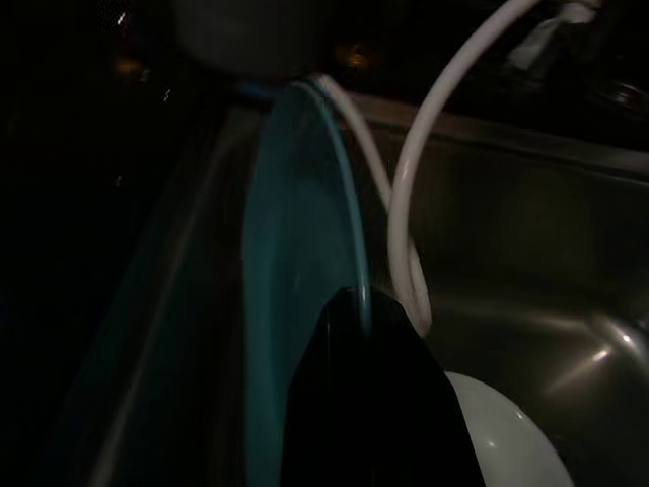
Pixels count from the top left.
Which is the closer of the two, the white bowl seen at <507, 430> or point <244, 31>? Answer: Point <244, 31>
Can you see whether point <538, 56> or point <260, 175> is farther from the camera? Answer: Point <538, 56>
Depth estimate for point <557, 155>, please. Give it in millimeters. Answer: ~322 millimeters
I need the actual distance from point <264, 179> to the white bowl seen at <507, 430>, not the on-screen one. Give it in millimeters. Answer: ~274 millimeters
Between point <264, 179> and point <306, 242>, which is further from where the shot was taken? Answer: Point <264, 179>
Give me the depth of point <546, 136>. Give it in millimeters. Answer: ~326 millimeters
If you measured straight from point <306, 242> to point <538, 56> with a ruler, what would you get (millimeters)? Answer: ~287 millimeters
